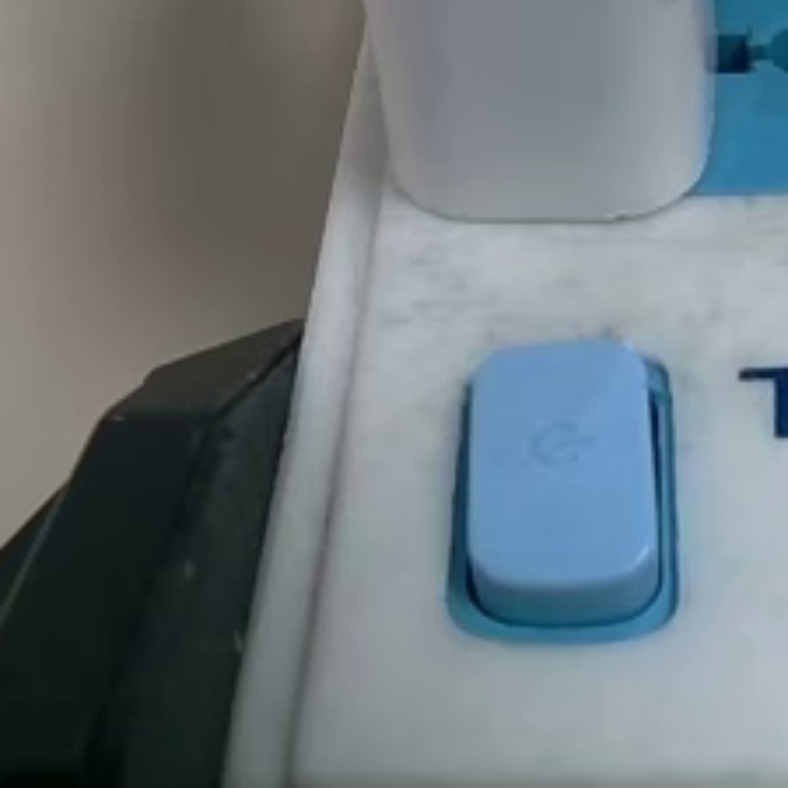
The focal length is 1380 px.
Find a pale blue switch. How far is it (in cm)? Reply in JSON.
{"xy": [558, 527], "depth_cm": 7.5}
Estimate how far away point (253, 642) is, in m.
0.078
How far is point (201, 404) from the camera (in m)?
0.083
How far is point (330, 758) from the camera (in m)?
0.071
